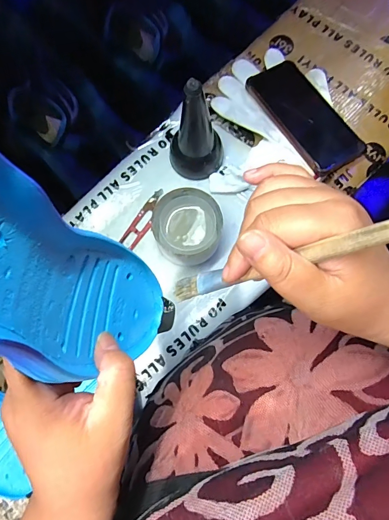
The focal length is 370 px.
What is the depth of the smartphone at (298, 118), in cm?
48.6
